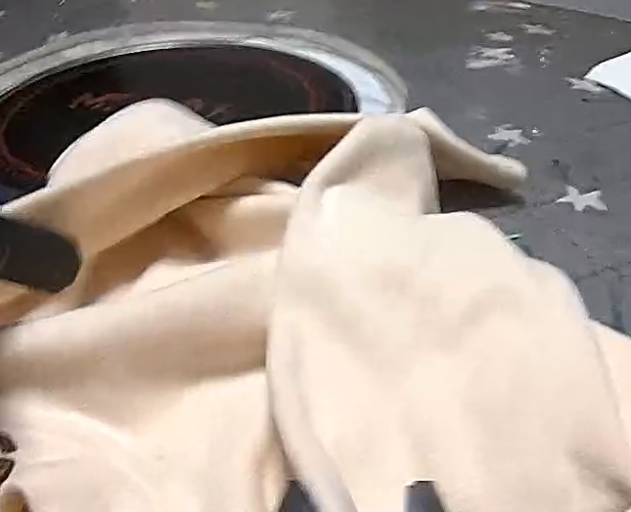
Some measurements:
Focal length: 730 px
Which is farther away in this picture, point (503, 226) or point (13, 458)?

point (503, 226)

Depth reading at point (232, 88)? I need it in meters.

0.446m

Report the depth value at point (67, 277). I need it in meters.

0.214m

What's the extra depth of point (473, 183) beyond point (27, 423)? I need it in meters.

0.152m

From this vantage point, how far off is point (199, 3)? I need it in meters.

0.607m

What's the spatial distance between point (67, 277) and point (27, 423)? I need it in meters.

0.054m

